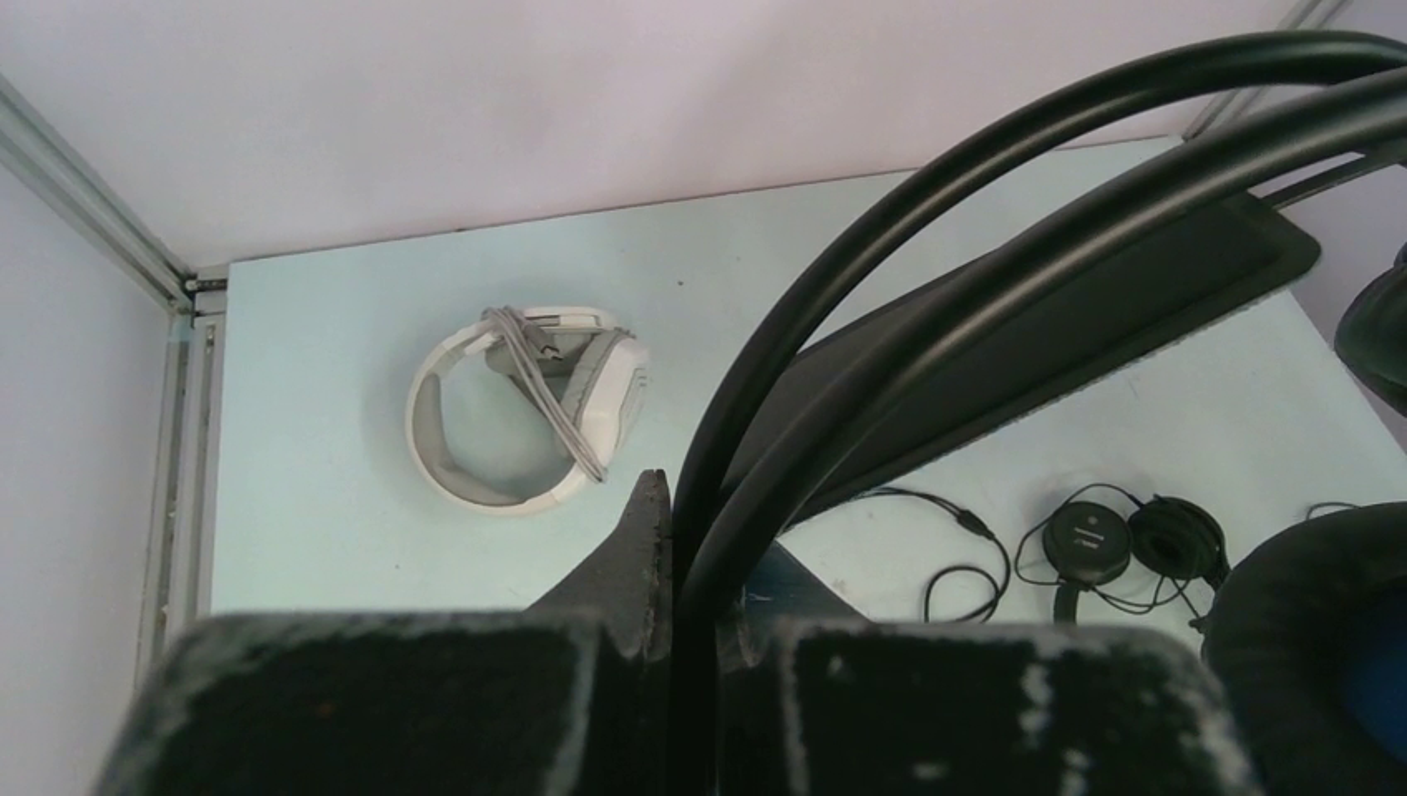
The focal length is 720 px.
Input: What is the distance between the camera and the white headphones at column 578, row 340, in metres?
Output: It's roughly 0.589 metres from the lens.
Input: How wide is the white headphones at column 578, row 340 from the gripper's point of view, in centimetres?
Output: The white headphones at column 578, row 340: about 19.2 centimetres.
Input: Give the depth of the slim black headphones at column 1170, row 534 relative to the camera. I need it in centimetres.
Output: Maybe 59.7 centimetres.
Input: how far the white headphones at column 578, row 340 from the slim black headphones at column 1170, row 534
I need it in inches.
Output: Close to 20.6 inches.
